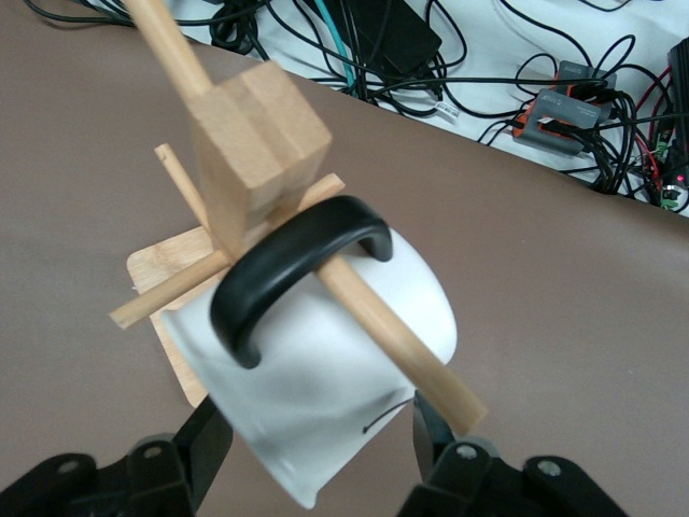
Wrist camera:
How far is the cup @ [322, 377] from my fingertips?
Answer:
I estimate 1.5 inches.
